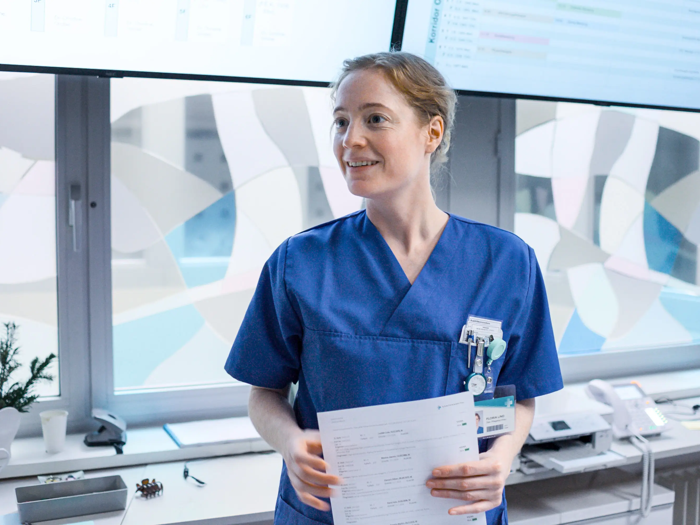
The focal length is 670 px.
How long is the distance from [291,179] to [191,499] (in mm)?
997

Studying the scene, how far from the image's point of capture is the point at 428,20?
6.19 ft

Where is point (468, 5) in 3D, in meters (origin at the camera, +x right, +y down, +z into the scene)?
(0.33, -0.73, 1.89)

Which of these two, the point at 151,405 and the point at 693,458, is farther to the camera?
the point at 693,458

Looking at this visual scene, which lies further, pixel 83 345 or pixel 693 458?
pixel 693 458

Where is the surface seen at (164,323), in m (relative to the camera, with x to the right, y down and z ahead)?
(-0.57, 0.19, 2.03)

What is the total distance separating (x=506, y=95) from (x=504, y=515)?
1.33 meters

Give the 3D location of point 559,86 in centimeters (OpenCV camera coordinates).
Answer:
(67, -56, 212)

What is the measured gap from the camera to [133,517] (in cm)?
151

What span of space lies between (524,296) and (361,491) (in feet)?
1.43

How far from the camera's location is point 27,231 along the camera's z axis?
1863 millimetres

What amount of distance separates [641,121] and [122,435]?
220cm

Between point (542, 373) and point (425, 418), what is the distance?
295mm

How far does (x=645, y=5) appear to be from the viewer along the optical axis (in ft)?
6.79

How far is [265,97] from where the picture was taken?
205 centimetres

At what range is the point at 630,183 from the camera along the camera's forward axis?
263 centimetres

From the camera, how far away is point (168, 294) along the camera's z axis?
6.65ft

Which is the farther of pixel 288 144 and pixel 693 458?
pixel 693 458

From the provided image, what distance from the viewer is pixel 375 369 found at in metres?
1.08

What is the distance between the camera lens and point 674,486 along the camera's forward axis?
248 cm

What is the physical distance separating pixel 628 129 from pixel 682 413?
109 cm
